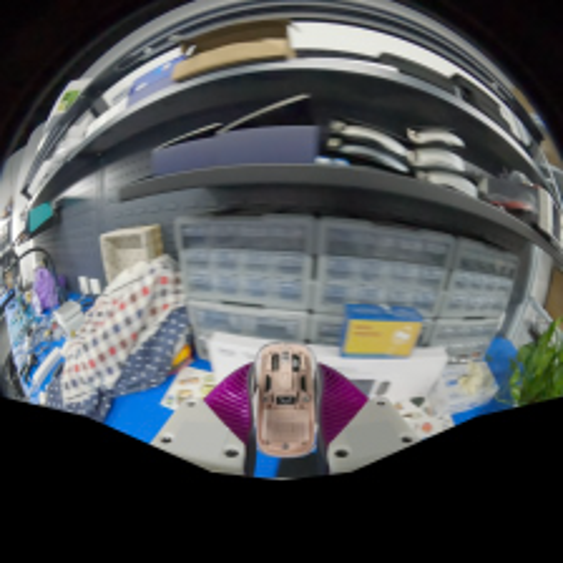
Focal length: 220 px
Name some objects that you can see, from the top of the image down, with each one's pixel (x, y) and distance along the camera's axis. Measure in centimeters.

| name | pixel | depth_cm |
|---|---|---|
| purple object | [275, 144] | 26.7 |
| beige woven basket | [121, 247] | 64.5 |
| blue and yellow box | [370, 330] | 36.4 |
| checkered cloth | [129, 340] | 40.8 |
| white box | [410, 378] | 39.5 |

